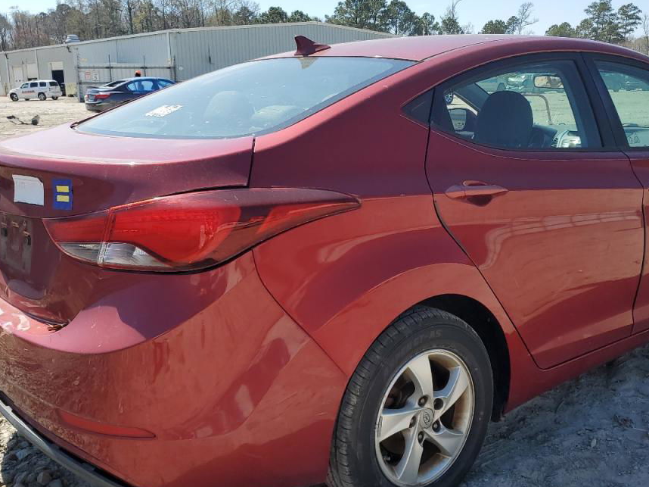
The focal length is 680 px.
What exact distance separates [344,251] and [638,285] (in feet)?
5.43

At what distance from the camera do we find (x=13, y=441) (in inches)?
121

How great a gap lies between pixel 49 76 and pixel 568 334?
7383cm

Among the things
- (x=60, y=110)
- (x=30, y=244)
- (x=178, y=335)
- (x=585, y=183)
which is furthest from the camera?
(x=60, y=110)

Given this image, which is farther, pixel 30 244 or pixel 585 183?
pixel 585 183

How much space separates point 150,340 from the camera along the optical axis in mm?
1837

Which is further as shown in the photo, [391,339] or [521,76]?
[521,76]

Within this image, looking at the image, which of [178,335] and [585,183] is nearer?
[178,335]

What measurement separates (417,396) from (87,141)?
1.43 meters

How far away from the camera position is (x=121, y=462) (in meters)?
1.95

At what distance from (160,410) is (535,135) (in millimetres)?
1755

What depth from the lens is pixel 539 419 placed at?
10.1 feet

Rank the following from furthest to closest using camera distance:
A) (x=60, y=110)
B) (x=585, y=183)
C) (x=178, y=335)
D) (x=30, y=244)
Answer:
1. (x=60, y=110)
2. (x=585, y=183)
3. (x=30, y=244)
4. (x=178, y=335)

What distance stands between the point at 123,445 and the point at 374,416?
0.74 metres

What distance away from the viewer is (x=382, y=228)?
209 cm

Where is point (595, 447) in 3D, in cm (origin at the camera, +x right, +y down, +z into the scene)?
(114, 86, 275)

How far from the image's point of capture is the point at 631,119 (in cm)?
305

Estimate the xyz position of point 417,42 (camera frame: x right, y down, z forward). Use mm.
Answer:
(400, -857, 2870)

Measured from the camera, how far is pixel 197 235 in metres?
1.83

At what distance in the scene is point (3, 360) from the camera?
7.30 feet

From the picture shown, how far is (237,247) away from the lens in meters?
1.86

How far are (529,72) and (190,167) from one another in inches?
62.4

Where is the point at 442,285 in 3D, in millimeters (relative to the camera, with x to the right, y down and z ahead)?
(390, 140, 2211)
